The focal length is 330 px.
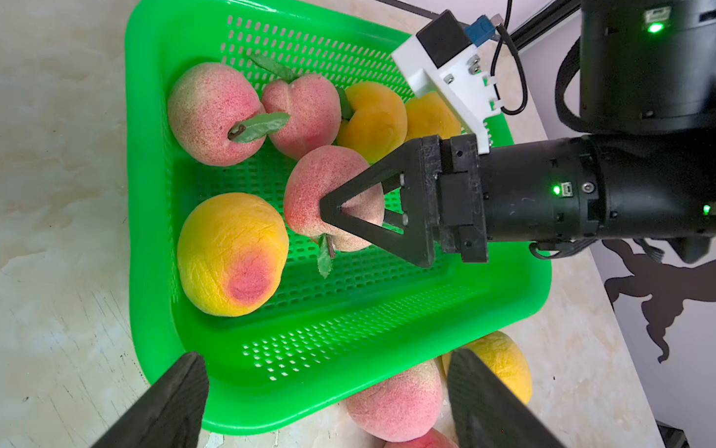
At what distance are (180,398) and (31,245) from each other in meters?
0.20

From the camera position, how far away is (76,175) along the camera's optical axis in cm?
21.1

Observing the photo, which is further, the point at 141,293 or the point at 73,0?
the point at 73,0

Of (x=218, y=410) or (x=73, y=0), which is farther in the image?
(x=73, y=0)

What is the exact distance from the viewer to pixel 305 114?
255mm

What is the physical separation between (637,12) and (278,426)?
0.790 feet

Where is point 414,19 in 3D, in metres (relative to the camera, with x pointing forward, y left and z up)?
(0.512, -0.089, 0.308)

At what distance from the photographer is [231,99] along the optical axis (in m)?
0.21

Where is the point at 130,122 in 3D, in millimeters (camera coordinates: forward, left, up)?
(158, 121, 50)

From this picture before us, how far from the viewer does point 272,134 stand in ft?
0.87

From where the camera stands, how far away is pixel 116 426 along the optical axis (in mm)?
67

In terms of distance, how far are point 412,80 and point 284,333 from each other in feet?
0.63

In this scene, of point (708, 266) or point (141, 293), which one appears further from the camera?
point (708, 266)

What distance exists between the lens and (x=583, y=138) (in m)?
0.19

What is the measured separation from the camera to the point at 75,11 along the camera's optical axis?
8.97 inches

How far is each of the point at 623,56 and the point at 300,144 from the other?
0.661 ft

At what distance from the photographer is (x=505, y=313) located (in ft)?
1.01

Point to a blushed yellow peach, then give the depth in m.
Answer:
(230, 253), 0.190 m
